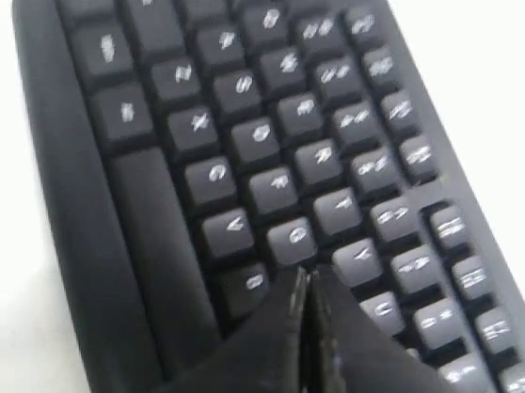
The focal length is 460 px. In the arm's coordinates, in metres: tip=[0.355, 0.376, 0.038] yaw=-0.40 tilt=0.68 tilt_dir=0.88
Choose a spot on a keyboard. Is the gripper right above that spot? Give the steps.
Keyboard: pixel (230, 134)
Where the gripper would land: (283, 324)
Error right in the image ≈ -0.020 m
Error up in the image ≈ 0.062 m
Image right, in the arm's axes = (cos(yaw), sin(yaw)) = (cos(-0.40), sin(-0.40)) = (0.921, -0.389)
Image up, in the arm's axes = (-sin(yaw), cos(yaw)) = (0.389, 0.921)
Move = error right * image right + error up * image up = -0.020 * (0.921, -0.389) + 0.062 * (0.389, 0.921) = (0.006, 0.065) m
Goal = tip + move = (0.355, 0.376) + (0.006, 0.065) = (0.361, 0.441) m
Distance to move = sqrt(0.006^2 + 0.065^2) = 0.065 m
Lined up (within 0.02 m)? 0.065 >= 0.02, so no
